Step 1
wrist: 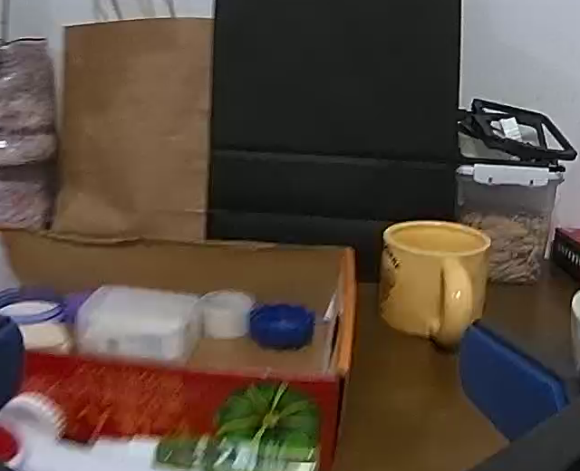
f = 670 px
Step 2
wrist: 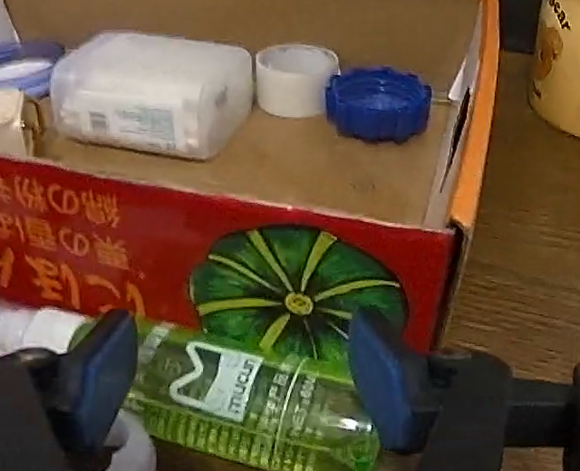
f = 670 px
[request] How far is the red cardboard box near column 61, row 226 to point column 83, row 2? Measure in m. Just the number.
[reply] 0.265
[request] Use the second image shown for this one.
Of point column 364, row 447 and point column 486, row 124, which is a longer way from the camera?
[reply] point column 486, row 124
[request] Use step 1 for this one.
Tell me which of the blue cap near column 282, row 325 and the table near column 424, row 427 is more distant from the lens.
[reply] blue cap
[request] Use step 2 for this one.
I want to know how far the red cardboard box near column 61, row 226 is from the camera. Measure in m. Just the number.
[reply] 0.189
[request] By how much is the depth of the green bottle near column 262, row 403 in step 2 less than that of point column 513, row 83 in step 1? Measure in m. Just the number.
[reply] 0.565
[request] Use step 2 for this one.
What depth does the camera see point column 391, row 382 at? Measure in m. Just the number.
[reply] 0.102
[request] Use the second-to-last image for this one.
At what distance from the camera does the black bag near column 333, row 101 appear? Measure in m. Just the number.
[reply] 0.660
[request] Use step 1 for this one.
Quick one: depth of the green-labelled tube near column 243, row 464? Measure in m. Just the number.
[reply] 0.345
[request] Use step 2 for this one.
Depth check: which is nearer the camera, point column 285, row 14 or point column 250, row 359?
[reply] point column 250, row 359
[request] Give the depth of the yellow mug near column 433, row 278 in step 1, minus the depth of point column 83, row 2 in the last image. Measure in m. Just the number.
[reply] 0.149
